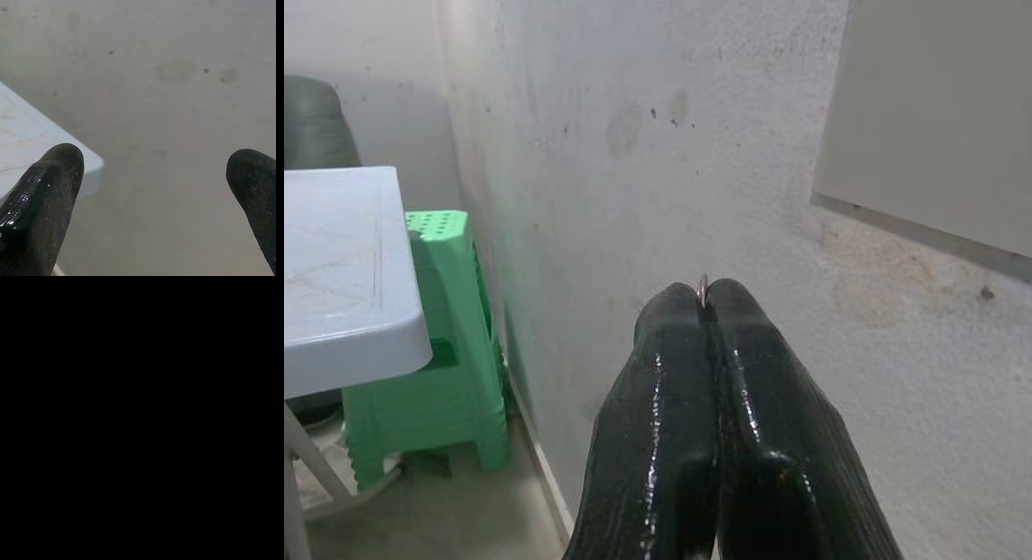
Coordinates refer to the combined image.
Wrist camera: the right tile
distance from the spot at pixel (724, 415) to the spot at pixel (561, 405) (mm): 785
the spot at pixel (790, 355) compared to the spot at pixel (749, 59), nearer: spot at pixel (790, 355)
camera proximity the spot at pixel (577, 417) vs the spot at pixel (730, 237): spot at pixel (730, 237)
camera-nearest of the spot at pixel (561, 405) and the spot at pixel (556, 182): spot at pixel (556, 182)
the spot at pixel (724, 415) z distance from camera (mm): 64
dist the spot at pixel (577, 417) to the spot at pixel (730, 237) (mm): 515
